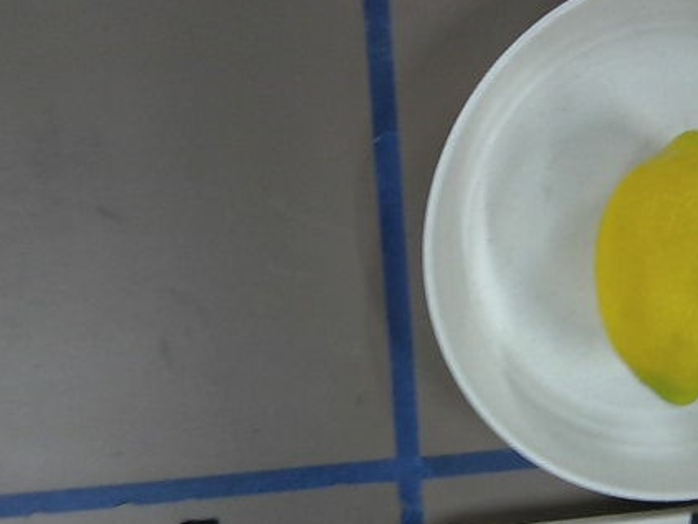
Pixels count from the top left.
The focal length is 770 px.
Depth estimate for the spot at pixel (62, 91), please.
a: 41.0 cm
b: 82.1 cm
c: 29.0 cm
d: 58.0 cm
c
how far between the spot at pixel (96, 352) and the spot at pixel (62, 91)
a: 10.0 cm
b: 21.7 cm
a
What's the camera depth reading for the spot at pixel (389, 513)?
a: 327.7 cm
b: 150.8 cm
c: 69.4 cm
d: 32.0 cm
d
